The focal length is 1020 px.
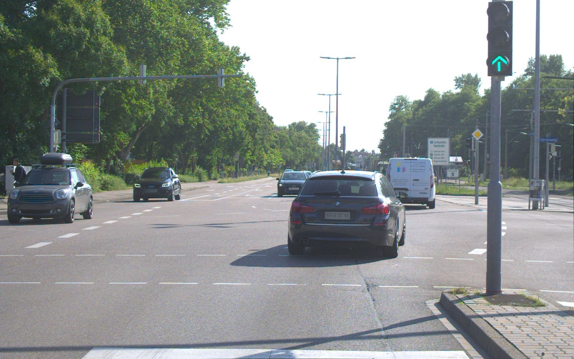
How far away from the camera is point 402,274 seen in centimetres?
1463

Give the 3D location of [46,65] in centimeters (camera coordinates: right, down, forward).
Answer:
(-1016, -467, 4356)

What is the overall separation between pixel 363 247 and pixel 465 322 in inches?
276

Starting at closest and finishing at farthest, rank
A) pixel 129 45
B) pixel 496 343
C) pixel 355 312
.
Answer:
pixel 496 343, pixel 355 312, pixel 129 45

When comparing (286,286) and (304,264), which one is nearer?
(286,286)

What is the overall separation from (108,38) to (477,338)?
135 ft

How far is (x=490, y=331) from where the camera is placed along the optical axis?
8829mm

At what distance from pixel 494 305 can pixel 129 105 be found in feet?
203

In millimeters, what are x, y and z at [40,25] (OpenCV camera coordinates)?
(-10892, -6664, 45697)

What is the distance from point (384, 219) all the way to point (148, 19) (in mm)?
40072

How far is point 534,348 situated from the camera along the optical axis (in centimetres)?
803

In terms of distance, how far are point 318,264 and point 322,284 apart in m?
2.70

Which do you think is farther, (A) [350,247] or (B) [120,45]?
(B) [120,45]

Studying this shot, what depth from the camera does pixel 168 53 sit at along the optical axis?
54.6 metres

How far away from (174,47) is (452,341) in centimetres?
4741

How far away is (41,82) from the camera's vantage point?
44.5 metres

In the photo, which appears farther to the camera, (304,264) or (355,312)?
(304,264)

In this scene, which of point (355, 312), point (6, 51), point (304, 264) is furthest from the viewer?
point (6, 51)

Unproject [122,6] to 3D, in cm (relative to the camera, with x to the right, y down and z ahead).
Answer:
(-937, -968, 5887)

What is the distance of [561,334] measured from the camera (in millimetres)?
8668

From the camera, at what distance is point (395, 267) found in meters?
15.6

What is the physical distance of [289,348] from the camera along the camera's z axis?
8.54 meters

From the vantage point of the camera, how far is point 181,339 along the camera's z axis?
29.5 ft
